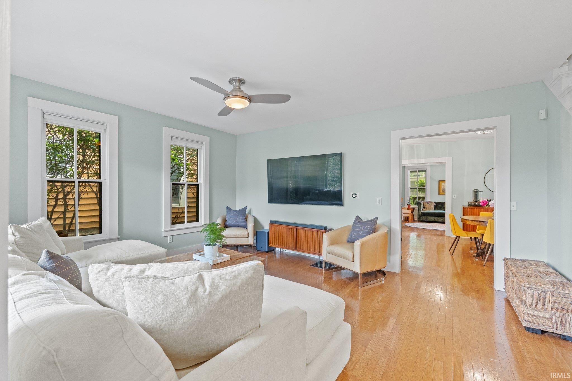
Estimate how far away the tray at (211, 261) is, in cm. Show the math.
Edges: (193, 258), (230, 258)
True span ≈ 46.1 cm
Span in the image = 230 - 193 = 37 px
Focal length ≈ 240 px
Distance = focal length · true span / span in the image = 240 · 46.1 / 37 = 299.0 cm
